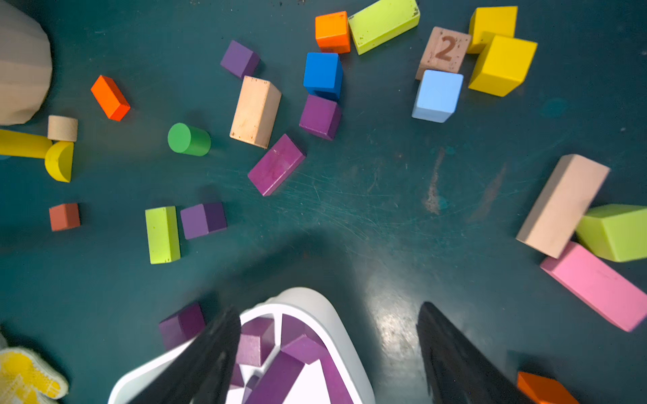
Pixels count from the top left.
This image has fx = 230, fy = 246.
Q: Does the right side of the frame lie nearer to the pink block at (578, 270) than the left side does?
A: yes
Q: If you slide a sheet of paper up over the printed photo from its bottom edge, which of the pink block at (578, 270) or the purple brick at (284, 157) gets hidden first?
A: the pink block
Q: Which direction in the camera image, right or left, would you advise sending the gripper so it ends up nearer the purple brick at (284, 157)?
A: left
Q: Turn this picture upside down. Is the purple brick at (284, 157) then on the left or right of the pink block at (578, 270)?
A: right
